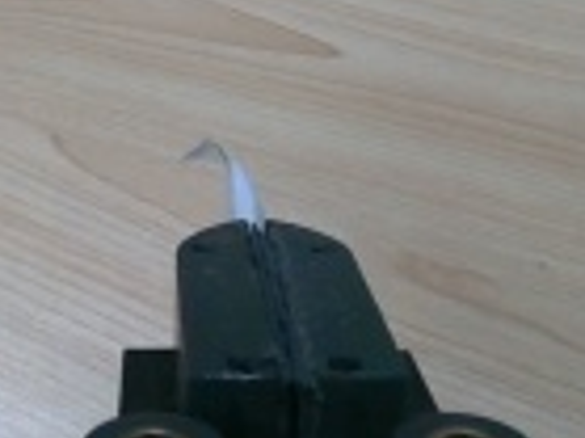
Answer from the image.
Compare the spot at pixel (157, 259) with the spot at pixel (31, 69): which one is closer to the camera?
Answer:
the spot at pixel (157, 259)
Which is further into the scene, the spot at pixel (300, 162) or the spot at pixel (208, 414)?
Answer:
the spot at pixel (300, 162)
What is the depth value of the spot at pixel (136, 145), in centimetres?
Answer:
22.3 centimetres
What is the depth value of the spot at pixel (477, 73), in centimetres?
Answer:
23.2 centimetres
Depth estimate for the spot at pixel (191, 120), please. Give it in centimetres.
Answer:
22.7 centimetres
I want to know how far the spot at pixel (191, 120) is from the spot at pixel (477, 73). Give it in centimetres.
Answer:
7.1 centimetres
